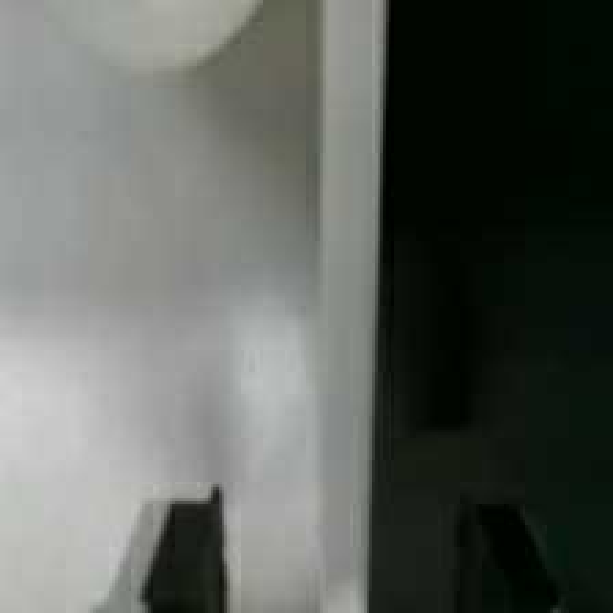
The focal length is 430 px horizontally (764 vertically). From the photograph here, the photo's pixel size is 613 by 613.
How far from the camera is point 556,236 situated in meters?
0.087

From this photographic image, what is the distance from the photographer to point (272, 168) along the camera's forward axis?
80 mm

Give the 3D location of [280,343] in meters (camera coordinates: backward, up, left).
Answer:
(-0.088, -0.005, 0.006)

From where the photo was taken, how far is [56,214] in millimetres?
80

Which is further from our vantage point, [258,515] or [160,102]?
[258,515]

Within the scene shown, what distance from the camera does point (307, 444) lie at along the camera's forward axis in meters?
0.093

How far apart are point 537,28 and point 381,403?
50 mm

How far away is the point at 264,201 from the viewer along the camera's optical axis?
0.081 meters

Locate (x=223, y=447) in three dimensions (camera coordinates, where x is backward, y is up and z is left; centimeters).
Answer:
(-9.3, -1.8, 1.9)

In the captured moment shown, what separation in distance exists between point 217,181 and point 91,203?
2.3 cm

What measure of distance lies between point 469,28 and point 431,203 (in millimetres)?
19

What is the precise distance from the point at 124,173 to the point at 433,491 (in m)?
0.075

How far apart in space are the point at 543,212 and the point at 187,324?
72 millimetres

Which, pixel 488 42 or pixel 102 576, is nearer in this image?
pixel 488 42

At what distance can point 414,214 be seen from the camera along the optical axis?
0.280ft

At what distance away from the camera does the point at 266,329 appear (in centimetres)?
8.7

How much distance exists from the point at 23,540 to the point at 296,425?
6.3 centimetres

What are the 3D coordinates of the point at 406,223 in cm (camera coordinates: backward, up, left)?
(-8.6, 0.9, -1.9)

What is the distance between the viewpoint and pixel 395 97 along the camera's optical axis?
0.265 feet

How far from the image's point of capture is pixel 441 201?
0.278 ft
